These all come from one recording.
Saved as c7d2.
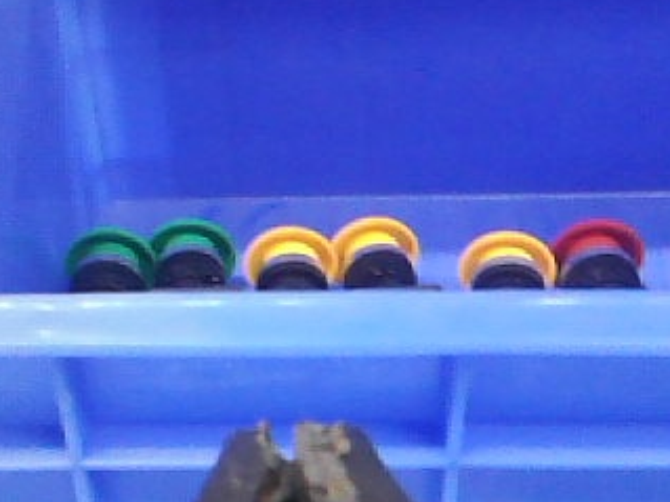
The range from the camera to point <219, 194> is 19.5 inches.
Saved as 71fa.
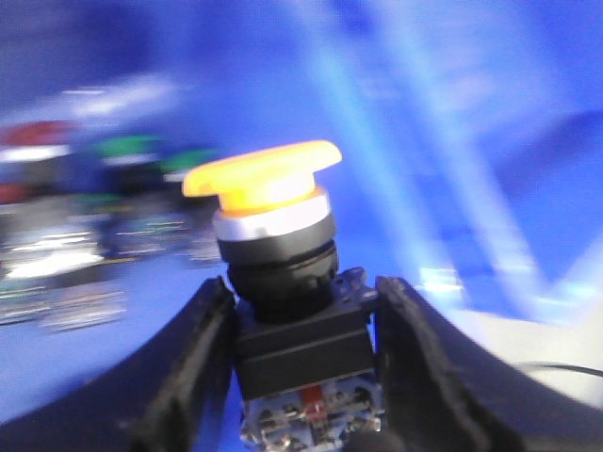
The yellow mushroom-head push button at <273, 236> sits 3.9 inches from the camera.
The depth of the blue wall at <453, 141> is 9.9 inches.
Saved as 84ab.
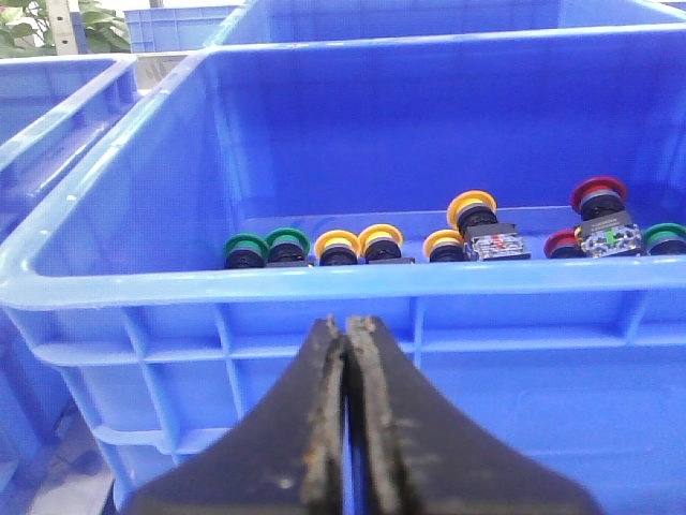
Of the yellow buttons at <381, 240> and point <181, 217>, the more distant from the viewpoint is the yellow buttons at <381, 240>.
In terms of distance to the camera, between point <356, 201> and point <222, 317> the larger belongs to point <356, 201>.
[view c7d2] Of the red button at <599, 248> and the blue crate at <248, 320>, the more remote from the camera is the red button.
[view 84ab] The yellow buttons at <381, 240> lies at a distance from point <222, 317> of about 10.1 inches.
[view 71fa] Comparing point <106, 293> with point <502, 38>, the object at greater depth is point <502, 38>.
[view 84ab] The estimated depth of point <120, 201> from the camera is 10.1 inches.
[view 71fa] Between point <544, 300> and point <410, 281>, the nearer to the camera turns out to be point <410, 281>.
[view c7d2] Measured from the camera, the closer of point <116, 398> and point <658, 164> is point <116, 398>.
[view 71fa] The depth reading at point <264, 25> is 8.7 inches.
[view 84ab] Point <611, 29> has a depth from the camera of 16.4 inches.
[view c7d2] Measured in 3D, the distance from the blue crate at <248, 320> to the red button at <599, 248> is 10.9 inches.
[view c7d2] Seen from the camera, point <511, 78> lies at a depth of 18.1 inches.
